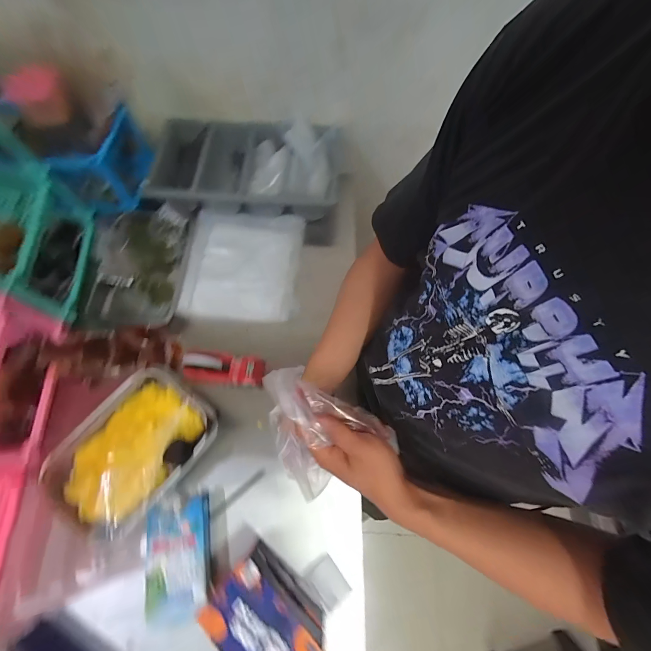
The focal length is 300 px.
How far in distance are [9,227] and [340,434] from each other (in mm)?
806

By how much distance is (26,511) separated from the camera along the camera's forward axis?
0.678 metres

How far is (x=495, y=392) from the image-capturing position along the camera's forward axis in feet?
0.786

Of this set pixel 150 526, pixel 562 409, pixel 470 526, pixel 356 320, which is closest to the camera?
pixel 562 409

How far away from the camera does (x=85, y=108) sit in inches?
30.51

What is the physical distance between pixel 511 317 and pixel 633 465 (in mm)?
105

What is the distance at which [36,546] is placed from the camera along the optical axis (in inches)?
26.73

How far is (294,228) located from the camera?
0.839 m

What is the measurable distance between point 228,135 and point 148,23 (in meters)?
0.240

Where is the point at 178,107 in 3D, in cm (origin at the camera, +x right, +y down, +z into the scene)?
(-48.6, -72.1, 101.0)

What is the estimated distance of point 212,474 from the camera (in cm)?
72.2

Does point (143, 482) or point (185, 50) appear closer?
point (143, 482)

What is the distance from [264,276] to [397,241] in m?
0.445

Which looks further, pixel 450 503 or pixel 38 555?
pixel 38 555

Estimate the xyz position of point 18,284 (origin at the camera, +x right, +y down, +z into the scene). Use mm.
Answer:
(-600, -80, 595)

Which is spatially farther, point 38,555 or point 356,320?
point 38,555

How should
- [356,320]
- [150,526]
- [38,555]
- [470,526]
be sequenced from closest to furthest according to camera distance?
[470,526] < [356,320] < [150,526] < [38,555]

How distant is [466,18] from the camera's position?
0.718m

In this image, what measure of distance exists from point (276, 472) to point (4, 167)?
933 mm

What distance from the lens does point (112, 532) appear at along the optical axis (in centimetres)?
55.7

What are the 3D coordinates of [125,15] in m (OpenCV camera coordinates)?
(-0.415, -0.642, 0.631)

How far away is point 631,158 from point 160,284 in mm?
869

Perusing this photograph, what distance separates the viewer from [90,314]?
0.745 m
